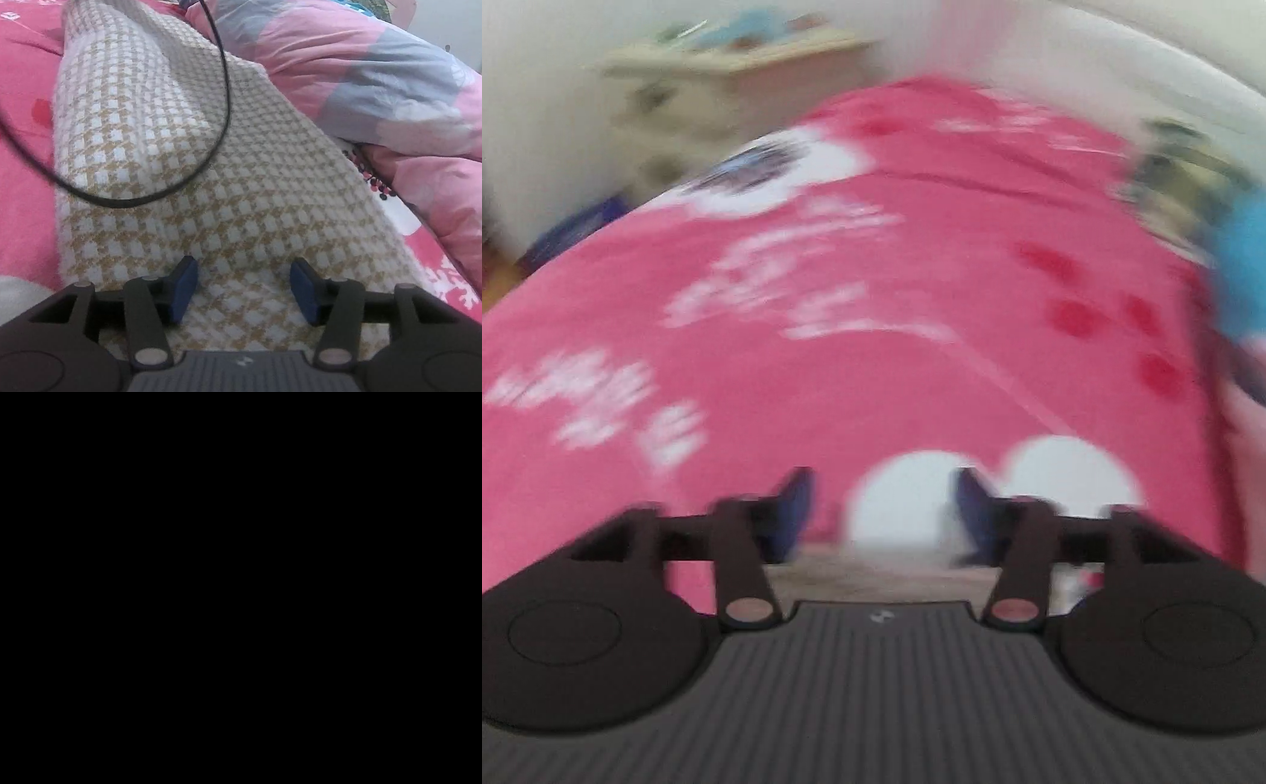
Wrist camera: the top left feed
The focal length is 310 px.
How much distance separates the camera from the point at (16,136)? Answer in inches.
Looks like 6.9 inches.
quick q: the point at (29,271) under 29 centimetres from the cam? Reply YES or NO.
YES.
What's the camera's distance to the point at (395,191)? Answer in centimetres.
The camera is 35.8 centimetres from the point at (395,191).
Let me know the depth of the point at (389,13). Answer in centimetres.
Estimated at 102.2 centimetres.
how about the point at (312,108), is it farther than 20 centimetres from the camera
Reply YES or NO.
YES.
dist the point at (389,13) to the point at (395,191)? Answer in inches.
roughly 42.9 inches
